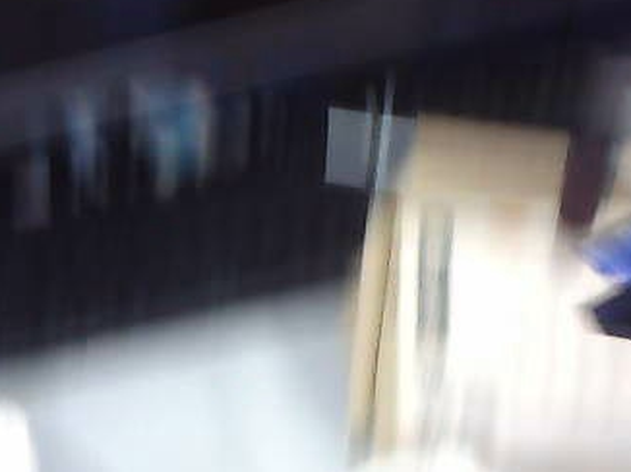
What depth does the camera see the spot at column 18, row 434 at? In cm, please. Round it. It's roughly 32 centimetres from the lens.
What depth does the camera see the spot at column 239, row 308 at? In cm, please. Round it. It's roughly 53 centimetres from the lens.
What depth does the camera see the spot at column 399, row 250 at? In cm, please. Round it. It's roughly 41 centimetres from the lens.
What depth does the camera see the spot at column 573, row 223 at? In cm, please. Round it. It's roughly 38 centimetres from the lens.
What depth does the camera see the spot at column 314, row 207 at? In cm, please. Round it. It's roughly 58 centimetres from the lens.
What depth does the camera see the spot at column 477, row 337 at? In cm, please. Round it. It's roughly 40 centimetres from the lens.
